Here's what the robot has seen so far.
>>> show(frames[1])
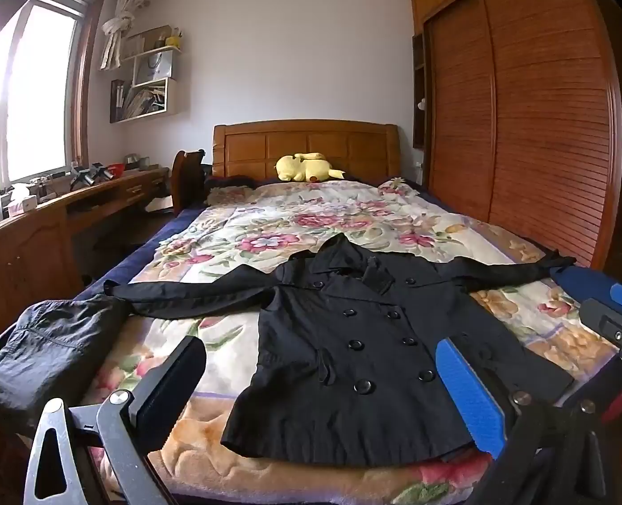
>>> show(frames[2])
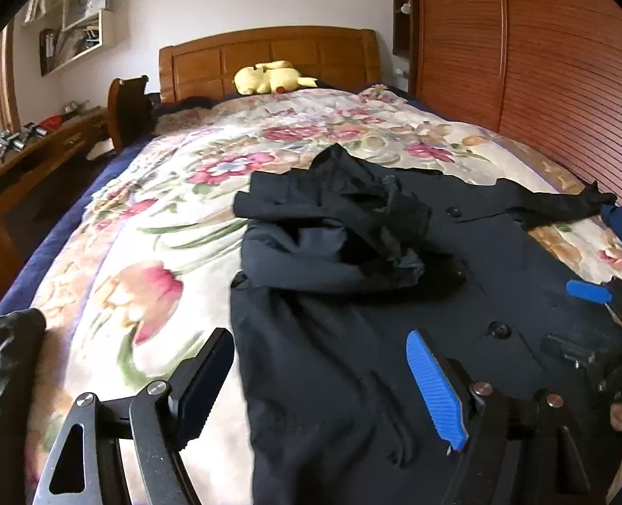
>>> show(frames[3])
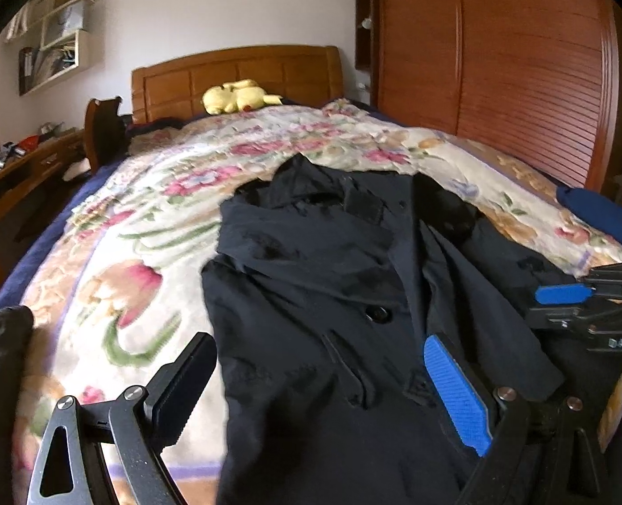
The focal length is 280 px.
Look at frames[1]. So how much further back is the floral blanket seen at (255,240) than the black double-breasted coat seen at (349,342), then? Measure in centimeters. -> 51.6 cm
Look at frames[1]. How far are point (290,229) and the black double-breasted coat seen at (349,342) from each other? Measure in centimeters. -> 68.8 cm
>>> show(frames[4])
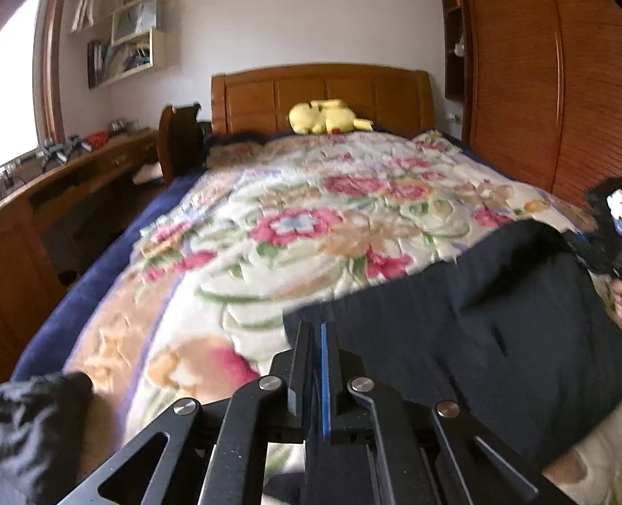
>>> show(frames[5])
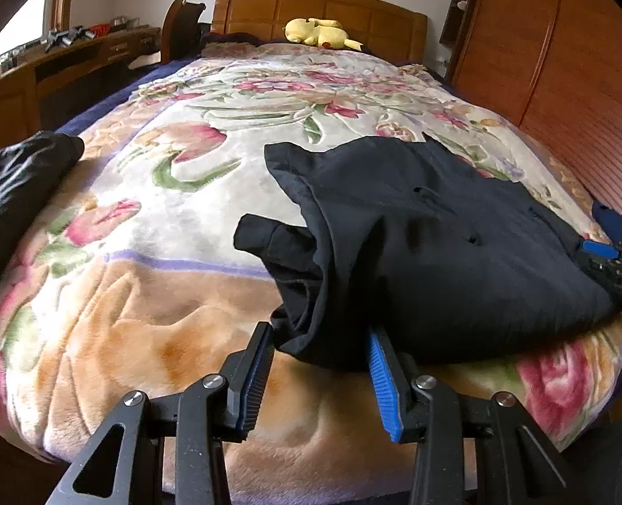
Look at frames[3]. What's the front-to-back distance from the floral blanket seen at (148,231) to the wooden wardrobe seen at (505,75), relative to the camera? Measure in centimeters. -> 22.8 cm
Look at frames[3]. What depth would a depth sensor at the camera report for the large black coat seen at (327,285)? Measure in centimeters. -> 27.7 cm
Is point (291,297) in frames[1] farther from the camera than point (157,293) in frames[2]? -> yes
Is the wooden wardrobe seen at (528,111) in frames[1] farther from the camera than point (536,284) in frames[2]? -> yes
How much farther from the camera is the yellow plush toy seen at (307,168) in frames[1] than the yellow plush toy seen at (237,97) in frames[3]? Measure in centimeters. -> 41.8 cm
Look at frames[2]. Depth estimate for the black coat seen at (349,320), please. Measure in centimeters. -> 24.9 cm
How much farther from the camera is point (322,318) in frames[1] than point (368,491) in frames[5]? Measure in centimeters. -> 40.7 cm
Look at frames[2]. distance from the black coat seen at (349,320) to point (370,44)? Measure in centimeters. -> 194.5 cm
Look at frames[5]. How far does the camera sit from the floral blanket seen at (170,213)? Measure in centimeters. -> 22.6 cm
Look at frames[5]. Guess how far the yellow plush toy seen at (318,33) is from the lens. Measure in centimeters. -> 122.8 cm
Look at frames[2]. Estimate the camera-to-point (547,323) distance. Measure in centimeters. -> 21.3 cm
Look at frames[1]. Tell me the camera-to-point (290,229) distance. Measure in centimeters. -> 105.6 cm
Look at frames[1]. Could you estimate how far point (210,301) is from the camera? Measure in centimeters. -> 52.6 cm
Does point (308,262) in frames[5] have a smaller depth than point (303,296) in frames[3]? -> yes
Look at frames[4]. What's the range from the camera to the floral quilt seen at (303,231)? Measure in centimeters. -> 59.2 cm
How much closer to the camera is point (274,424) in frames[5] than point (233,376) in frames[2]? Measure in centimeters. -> 10.9 cm
